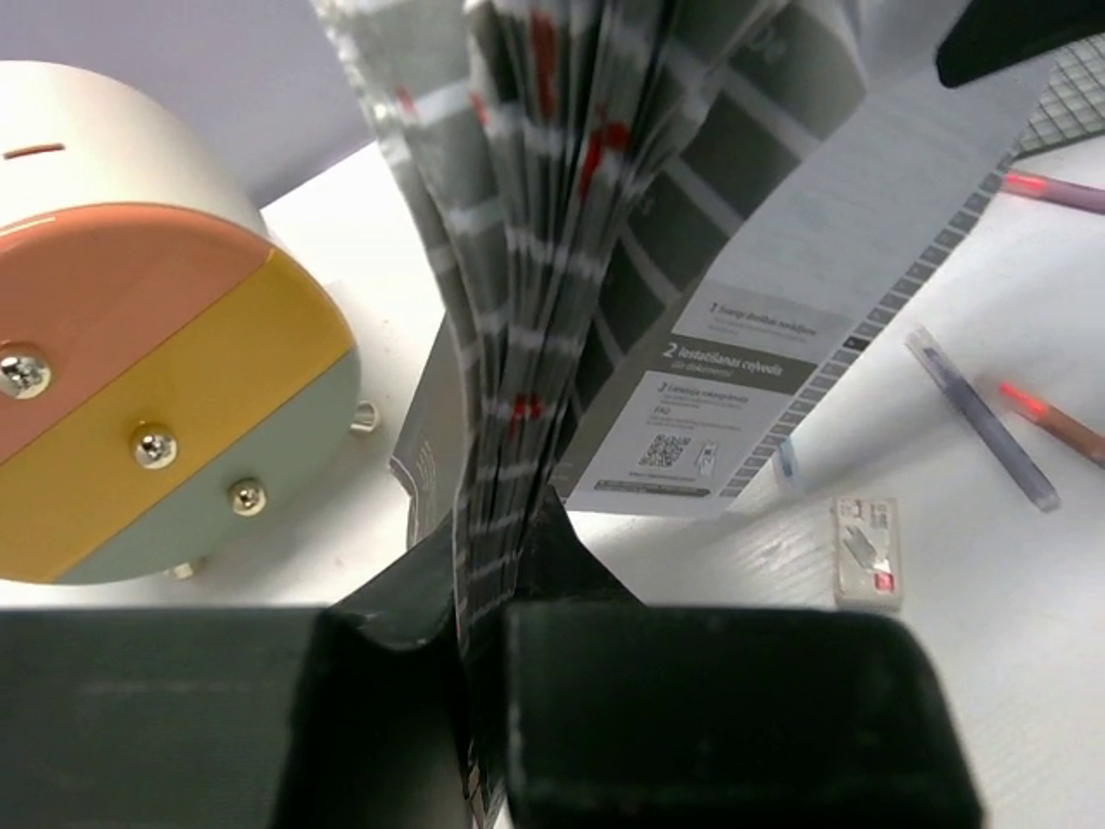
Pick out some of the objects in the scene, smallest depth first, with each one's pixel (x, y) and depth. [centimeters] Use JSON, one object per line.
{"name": "striped round box", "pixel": [171, 377], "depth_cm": 33.1}
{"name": "orange pen", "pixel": [1090, 444], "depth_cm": 35.0}
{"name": "small white box", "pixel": [867, 543], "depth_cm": 35.5}
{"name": "grey pen", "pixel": [953, 386], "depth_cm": 38.3}
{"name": "red pen", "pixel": [1090, 199], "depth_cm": 41.0}

